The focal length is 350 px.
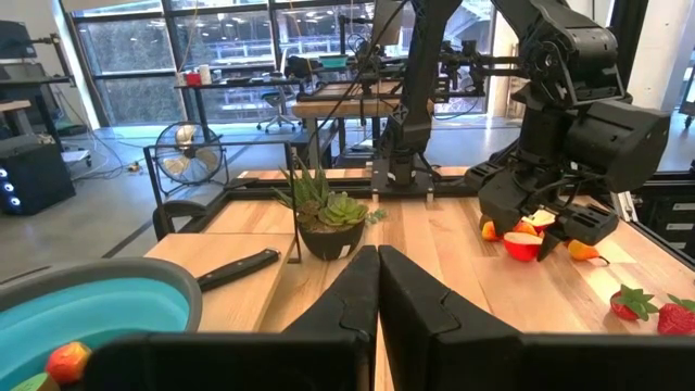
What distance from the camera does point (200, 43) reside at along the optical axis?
3.981 m

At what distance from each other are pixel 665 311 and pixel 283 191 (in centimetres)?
61.8

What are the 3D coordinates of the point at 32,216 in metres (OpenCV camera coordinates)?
(-2.477, 0.138, 2.713)

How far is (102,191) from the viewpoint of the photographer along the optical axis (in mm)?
3118

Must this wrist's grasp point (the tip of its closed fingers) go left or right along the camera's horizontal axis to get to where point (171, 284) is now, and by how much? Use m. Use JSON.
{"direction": "left", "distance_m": 0.158}

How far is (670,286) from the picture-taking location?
428mm

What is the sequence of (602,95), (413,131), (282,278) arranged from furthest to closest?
(413,131) > (282,278) > (602,95)

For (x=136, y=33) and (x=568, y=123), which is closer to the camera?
(x=568, y=123)

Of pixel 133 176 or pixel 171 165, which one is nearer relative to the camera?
pixel 171 165

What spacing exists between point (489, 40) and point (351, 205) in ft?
12.796

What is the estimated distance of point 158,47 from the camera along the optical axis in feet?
13.255

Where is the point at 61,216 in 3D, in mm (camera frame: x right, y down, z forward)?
(-2226, 137, 2686)

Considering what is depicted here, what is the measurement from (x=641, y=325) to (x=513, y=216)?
17.4 cm

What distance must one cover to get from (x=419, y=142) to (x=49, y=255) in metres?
2.559

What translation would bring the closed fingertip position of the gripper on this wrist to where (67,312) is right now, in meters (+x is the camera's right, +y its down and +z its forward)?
(-0.248, 0.076, 0.184)

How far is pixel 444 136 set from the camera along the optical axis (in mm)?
3787

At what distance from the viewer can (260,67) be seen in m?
4.006

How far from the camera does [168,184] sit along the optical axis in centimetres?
309.7

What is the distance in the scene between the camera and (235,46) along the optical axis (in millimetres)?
3953

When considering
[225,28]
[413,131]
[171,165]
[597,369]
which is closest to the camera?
[597,369]

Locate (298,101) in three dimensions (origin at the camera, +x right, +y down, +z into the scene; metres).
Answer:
(-0.292, -0.551, 1.991)

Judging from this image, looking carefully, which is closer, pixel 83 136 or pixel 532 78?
pixel 532 78

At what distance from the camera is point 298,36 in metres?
3.835

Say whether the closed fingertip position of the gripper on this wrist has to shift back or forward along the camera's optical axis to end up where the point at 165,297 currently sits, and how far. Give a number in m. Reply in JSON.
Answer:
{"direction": "forward", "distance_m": 0.180}

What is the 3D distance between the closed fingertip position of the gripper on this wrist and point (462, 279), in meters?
0.388

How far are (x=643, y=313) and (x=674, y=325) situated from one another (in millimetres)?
25

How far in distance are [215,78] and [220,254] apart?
3.728m
